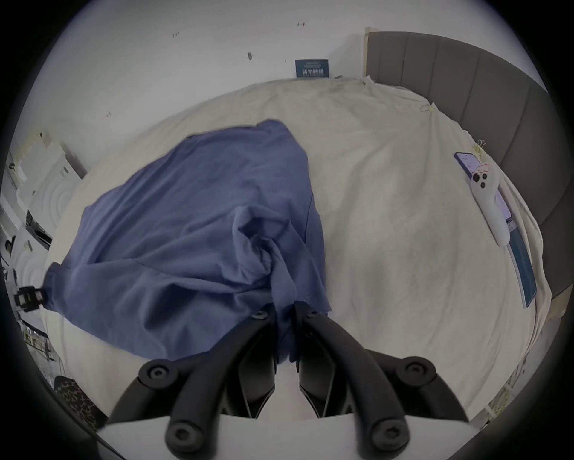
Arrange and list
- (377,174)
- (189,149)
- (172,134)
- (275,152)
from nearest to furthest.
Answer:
1. (377,174)
2. (275,152)
3. (189,149)
4. (172,134)

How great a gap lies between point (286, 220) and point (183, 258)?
121mm

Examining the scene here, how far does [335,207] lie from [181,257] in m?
0.179

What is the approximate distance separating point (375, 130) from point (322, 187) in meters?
0.182

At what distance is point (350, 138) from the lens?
23.6cm

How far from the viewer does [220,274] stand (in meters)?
0.149

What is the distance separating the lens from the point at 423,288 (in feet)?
0.399

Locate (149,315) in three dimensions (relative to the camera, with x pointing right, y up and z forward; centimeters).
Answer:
(-15.3, -9.4, 13.2)

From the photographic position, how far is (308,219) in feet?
0.531

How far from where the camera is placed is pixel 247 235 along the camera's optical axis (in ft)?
0.499

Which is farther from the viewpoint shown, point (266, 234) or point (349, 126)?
point (349, 126)

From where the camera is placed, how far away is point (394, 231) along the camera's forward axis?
0.153m

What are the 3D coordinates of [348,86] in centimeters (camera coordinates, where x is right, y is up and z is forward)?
(21.8, 51.8, 44.0)

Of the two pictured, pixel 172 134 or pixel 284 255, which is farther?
pixel 172 134

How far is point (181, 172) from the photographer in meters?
0.228

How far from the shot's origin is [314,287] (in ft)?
0.436

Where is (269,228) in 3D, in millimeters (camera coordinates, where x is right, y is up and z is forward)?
(-17, 1, 154)

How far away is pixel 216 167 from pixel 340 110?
0.290 m

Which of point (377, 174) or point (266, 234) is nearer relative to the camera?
point (266, 234)

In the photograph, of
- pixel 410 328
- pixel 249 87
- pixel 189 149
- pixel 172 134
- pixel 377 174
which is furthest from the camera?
pixel 249 87

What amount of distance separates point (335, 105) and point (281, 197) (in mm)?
321

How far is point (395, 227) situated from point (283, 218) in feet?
0.382

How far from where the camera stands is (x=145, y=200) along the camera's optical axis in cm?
21.2
